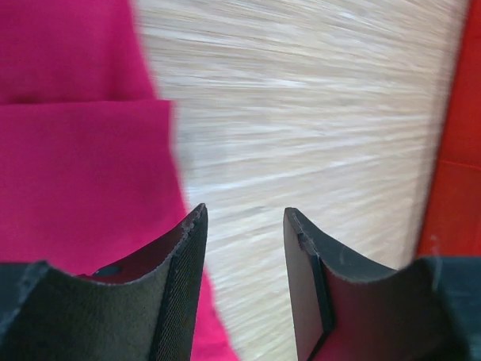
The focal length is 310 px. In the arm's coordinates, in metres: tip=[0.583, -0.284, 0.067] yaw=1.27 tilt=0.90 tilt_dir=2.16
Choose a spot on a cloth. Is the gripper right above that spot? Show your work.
Cloth: pixel (90, 192)
Going straight down, the gripper lands at: (200, 190)
Gap right in the picture ~ -0.060 m
Gap up in the picture ~ 0.012 m
Picture right, in the arm's axes = (cos(yaw), sin(yaw)) = (cos(1.27), sin(1.27)) = (0.296, 0.955)
Picture up, in the arm's axes = (-sin(yaw), cos(yaw)) = (-0.955, 0.296)
Move = gap right * picture right + gap up * picture up = -0.060 * (0.296, 0.955) + 0.012 * (-0.955, 0.296) = (-0.029, -0.054) m
New position = tip + move = (0.583, -0.284) + (-0.029, -0.054) = (0.554, -0.338) m
Distance to move = sqrt((-0.029)**2 + (-0.054)**2) = 0.061 m
Lined up (within 0.02 m)? 0.061 >= 0.02, so no
